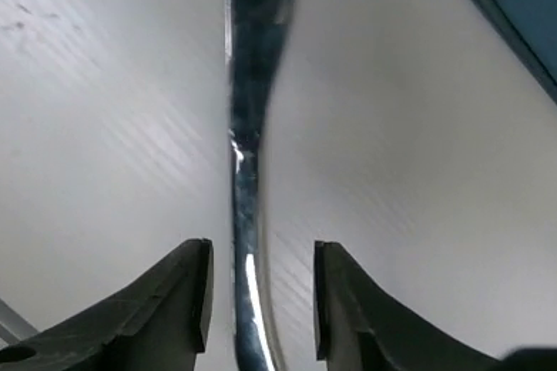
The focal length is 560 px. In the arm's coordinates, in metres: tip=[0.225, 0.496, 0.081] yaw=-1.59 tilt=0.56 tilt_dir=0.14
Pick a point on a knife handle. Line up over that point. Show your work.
Knife handle: pixel (248, 201)
Where the gripper would land: (284, 179)
Gap right in the image ~ -0.014 m
Gap up in the image ~ -0.009 m
Image right, in the arm's axes = (cos(yaw), sin(yaw)) = (cos(-1.59), sin(-1.59)) = (-0.019, -1.000)
Image up, in the arm's axes = (-sin(yaw), cos(yaw)) = (1.000, -0.019)
Move = gap right * image right + gap up * image up = -0.014 * (-0.019, -1.000) + (-0.009) * (1.000, -0.019) = (-0.009, 0.014) m
Target = tip + move = (0.225, 0.496) + (-0.009, 0.014) = (0.216, 0.510) m
Distance to move = sqrt((-0.009)**2 + 0.014**2) = 0.017 m
Lined up before the move (within 0.02 m)? 0.017 < 0.02, so yes
